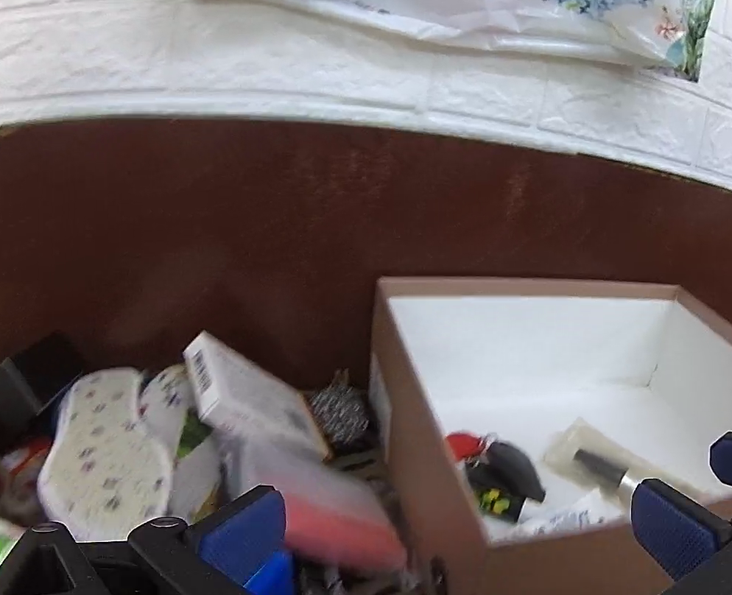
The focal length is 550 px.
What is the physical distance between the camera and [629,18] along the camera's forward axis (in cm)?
36.8

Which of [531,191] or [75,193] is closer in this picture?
[75,193]

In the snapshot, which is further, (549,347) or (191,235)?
(549,347)

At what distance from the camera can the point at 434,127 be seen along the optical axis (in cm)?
43.6

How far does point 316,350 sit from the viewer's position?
1.510 feet

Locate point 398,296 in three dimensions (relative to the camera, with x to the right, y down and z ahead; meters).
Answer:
(0.026, -0.001, 0.439)

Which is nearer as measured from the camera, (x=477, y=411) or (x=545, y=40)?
(x=545, y=40)

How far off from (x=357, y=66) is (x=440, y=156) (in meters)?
0.098

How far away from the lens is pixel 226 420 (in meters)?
0.330

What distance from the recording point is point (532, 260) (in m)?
0.461

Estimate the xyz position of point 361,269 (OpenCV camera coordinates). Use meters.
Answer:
(-0.004, -0.023, 0.440)

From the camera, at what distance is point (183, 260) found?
0.415 m

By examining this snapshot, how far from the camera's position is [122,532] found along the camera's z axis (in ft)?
0.714

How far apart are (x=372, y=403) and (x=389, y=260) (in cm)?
12.0

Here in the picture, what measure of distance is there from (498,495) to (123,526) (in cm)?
25.7

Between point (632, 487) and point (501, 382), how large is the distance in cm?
16.2

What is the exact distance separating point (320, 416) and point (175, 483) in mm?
139

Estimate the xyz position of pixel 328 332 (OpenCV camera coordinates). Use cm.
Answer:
(-3.2, 2.9, 45.5)

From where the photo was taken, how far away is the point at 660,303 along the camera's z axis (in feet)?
1.579

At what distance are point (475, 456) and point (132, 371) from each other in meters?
0.279

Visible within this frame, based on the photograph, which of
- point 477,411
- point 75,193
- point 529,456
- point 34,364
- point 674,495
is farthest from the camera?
point 477,411

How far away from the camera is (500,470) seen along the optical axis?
389 millimetres

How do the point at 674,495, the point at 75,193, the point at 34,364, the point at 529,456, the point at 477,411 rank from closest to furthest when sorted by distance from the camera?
the point at 674,495 < the point at 34,364 < the point at 75,193 < the point at 529,456 < the point at 477,411
